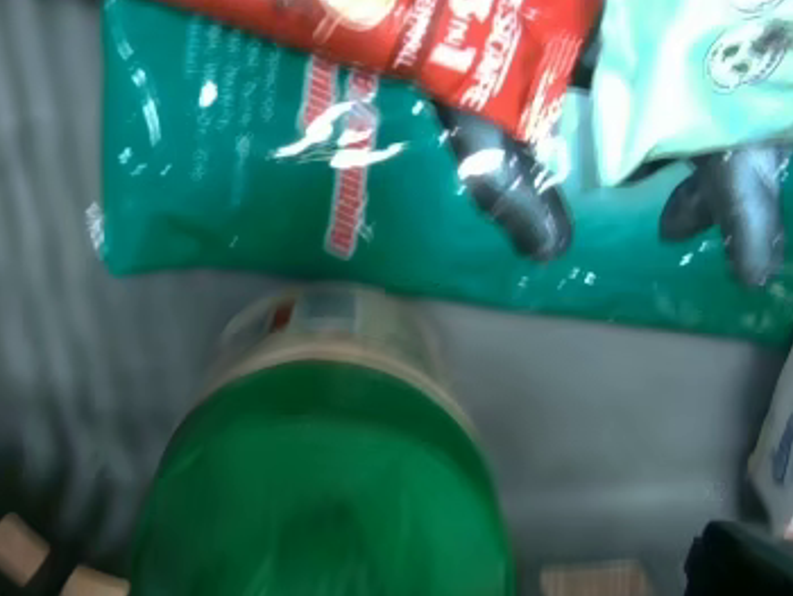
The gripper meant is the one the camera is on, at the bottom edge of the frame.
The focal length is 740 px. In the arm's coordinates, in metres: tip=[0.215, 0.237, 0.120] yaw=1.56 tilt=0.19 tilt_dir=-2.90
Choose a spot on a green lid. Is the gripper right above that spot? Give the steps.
Green lid: at (325, 565)
Spot straight below the gripper: (315, 482)
Error right in the picture ≈ 0.002 m
Error up in the picture ≈ -0.014 m
Picture right, in the arm's axes = (cos(yaw), sin(yaw)) = (cos(1.56), sin(1.56)) = (0.011, 1.000)
Picture up, in the arm's axes = (-sin(yaw), cos(yaw)) = (-1.000, 0.011)
Move = error right * picture right + error up * picture up = 0.002 * (0.011, 1.000) + (-0.014) * (-1.000, 0.011) = (0.014, 0.002) m
Goal = tip + move = (0.215, 0.237) + (0.014, 0.002) = (0.229, 0.239) m
Distance to move = sqrt(0.014^2 + 0.002^2) = 0.014 m
Lined up (within 0.02 m)? 0.014 < 0.02, so yes
